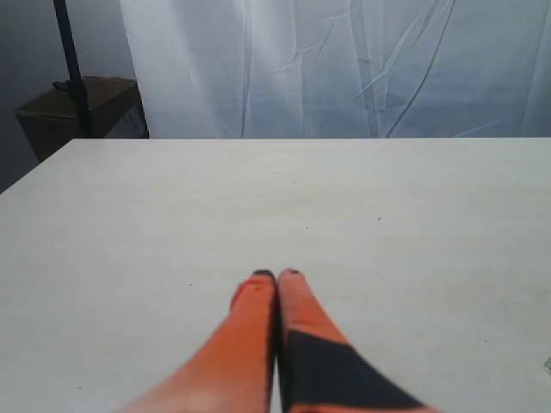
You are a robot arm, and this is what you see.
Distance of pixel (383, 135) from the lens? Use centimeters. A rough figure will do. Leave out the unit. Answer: 83
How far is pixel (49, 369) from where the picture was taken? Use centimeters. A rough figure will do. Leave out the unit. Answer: 33
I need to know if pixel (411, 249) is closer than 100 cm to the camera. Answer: yes
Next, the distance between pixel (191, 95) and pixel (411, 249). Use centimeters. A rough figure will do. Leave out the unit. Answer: 52
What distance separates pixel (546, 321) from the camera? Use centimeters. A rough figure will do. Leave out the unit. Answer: 35
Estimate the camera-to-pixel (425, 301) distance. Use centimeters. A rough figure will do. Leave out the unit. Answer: 38
